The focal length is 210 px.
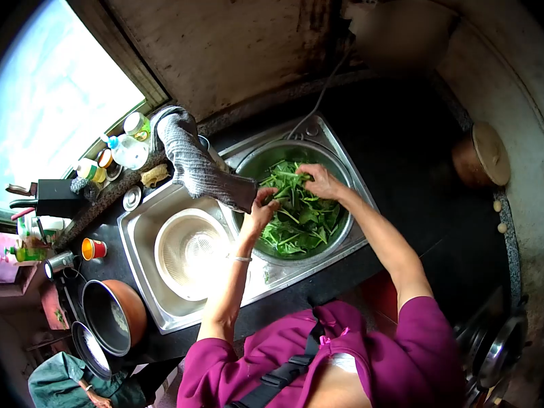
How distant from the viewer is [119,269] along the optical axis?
549 mm

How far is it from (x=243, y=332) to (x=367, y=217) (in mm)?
434

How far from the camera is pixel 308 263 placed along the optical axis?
0.52 meters

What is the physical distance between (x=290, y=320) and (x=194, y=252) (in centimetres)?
47.3

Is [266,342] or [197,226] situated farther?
[197,226]

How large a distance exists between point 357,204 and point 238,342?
52.9 centimetres

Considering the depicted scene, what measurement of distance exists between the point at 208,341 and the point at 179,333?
1.104ft

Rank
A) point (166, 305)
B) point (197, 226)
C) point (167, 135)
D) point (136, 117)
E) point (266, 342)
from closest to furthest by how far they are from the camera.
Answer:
1. point (167, 135)
2. point (266, 342)
3. point (136, 117)
4. point (166, 305)
5. point (197, 226)

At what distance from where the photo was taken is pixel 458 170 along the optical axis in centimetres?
49.8

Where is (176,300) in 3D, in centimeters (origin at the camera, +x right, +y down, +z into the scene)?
(-31.9, 30.9, 57.8)

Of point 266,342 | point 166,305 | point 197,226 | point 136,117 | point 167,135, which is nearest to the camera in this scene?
point 167,135

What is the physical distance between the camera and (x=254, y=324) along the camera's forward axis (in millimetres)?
488

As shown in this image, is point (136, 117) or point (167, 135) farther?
point (136, 117)

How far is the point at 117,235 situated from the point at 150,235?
0.434ft

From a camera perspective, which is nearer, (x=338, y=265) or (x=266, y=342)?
(x=266, y=342)

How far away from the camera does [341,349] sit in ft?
0.62

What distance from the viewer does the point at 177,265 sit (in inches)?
27.70

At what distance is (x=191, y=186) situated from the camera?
219 millimetres

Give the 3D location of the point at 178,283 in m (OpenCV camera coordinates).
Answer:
(-0.336, 0.275, 0.648)

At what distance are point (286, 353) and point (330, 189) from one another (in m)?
0.32

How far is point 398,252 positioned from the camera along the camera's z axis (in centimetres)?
31.3

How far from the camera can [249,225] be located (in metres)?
0.43

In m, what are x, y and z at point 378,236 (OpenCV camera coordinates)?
(0.198, 0.058, 0.350)
